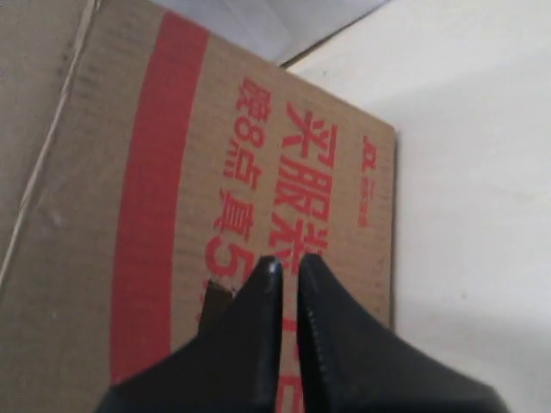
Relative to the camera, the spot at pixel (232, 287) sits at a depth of 17cm.
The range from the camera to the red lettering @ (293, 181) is 20cm.
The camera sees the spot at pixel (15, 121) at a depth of 13cm.
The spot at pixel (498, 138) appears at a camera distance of 21cm.
